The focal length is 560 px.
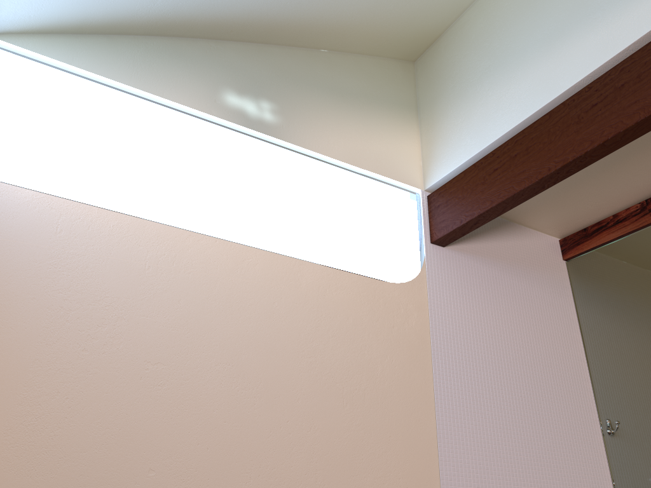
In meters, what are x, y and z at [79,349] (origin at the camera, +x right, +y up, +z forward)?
(-0.78, -0.26, 1.78)

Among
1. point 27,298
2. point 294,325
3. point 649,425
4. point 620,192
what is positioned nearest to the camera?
point 27,298

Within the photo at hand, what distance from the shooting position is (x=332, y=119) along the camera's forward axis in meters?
2.87

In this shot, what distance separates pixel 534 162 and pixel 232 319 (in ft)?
4.54

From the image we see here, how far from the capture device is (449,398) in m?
2.46

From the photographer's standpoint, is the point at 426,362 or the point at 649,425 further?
the point at 649,425

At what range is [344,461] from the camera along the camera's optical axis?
2096 mm

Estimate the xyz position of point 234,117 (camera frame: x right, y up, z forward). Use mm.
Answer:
(-411, 670, 2539)

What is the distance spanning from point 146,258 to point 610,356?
236 centimetres

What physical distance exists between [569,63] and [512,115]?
31 cm

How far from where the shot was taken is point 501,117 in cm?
259

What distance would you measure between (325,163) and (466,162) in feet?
2.25

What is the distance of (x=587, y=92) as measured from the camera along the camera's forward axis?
2196 mm

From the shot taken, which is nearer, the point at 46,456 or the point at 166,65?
the point at 46,456

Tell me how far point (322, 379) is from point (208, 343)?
0.47 m

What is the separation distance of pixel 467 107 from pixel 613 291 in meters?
1.26

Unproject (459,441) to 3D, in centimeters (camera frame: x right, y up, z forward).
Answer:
(57, -74, 239)

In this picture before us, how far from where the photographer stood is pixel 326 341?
226cm

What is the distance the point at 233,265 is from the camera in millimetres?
2192

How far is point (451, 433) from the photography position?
2.39 meters

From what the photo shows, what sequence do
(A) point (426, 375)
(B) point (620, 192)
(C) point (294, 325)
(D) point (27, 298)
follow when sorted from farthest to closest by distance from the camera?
1. (B) point (620, 192)
2. (A) point (426, 375)
3. (C) point (294, 325)
4. (D) point (27, 298)

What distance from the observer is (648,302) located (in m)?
2.82

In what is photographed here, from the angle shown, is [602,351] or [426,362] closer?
[426,362]
